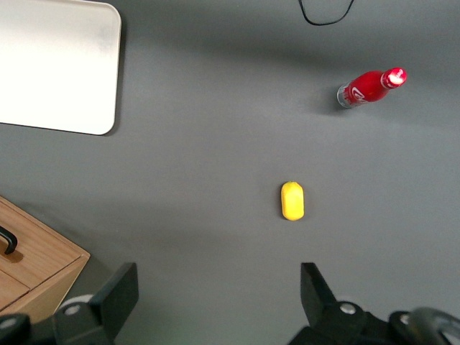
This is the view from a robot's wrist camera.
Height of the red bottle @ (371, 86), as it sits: 18.5cm
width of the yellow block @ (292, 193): 4.2cm
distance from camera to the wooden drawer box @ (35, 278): 49.1cm
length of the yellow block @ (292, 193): 8.1cm
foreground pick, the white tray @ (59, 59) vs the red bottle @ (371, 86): the red bottle
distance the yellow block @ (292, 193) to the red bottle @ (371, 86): 24.0cm
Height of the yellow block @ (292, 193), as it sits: 4.4cm
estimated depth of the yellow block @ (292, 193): 56.0cm
